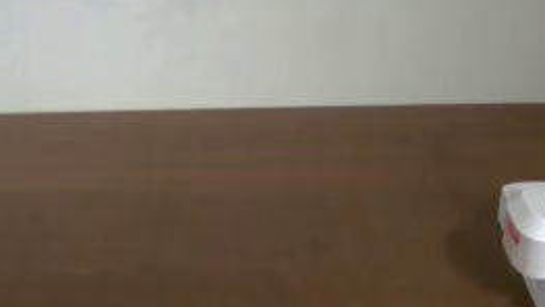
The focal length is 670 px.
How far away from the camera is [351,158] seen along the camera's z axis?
0.55 meters

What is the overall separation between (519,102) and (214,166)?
0.30 meters

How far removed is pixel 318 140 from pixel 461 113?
140 mm

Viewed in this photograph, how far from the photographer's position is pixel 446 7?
1.970 ft

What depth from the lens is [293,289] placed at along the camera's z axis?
1.312 ft

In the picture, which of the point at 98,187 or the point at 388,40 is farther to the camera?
the point at 388,40

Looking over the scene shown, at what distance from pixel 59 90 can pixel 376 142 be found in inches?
11.90

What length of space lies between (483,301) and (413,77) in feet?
0.95

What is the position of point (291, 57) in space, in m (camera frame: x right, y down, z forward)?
(0.016, -0.088, 0.622)

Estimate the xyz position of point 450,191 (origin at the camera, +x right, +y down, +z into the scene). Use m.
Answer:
(0.131, 0.029, 0.498)

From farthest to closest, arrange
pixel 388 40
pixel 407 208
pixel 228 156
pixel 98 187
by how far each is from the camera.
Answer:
pixel 388 40 → pixel 228 156 → pixel 98 187 → pixel 407 208

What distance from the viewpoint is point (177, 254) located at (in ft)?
1.43

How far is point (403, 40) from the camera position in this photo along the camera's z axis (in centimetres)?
61.4

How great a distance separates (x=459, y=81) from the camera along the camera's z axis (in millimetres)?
630

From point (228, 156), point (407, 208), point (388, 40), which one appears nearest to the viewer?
point (407, 208)

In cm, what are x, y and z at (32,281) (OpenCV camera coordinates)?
(-15.1, 8.0, 41.4)

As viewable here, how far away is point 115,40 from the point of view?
61.7cm

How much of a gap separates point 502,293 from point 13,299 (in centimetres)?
29.0

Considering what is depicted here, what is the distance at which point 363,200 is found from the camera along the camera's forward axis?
490 millimetres

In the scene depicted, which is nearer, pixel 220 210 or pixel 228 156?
pixel 220 210

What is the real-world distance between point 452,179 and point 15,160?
14.08 inches

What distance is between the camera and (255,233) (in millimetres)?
454

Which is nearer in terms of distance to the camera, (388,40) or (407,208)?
(407,208)
